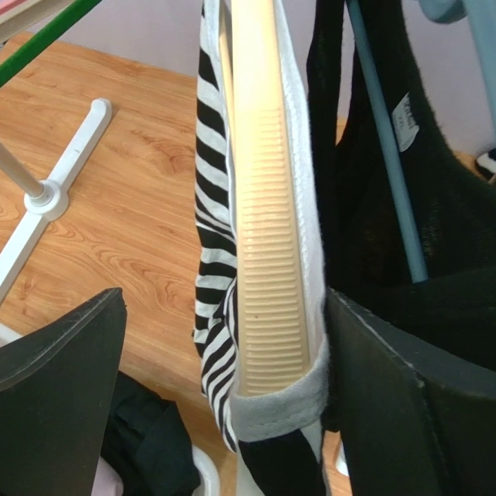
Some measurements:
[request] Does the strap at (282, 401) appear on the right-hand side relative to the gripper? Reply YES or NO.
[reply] YES
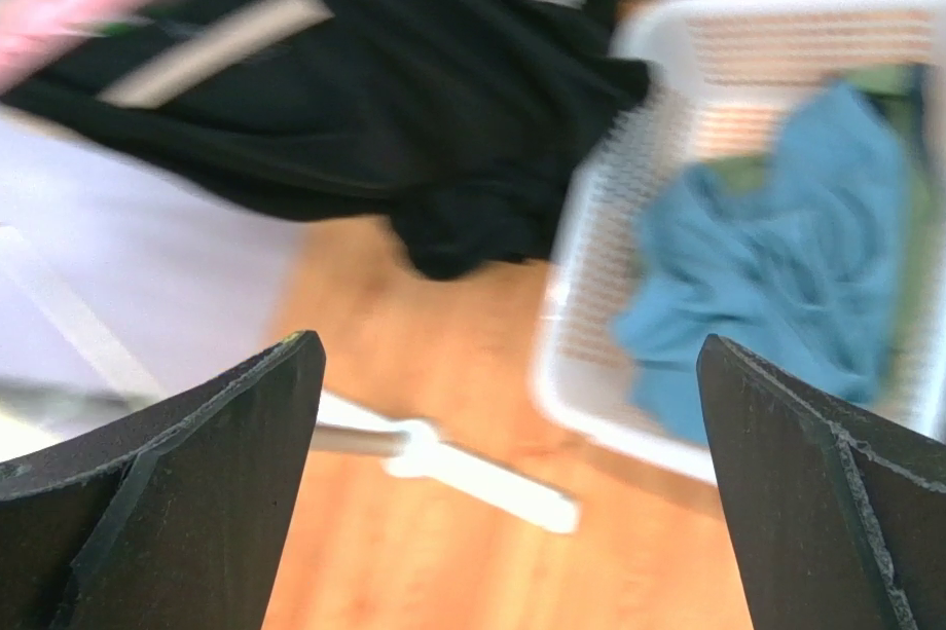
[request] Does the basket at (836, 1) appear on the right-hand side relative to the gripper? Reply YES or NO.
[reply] YES
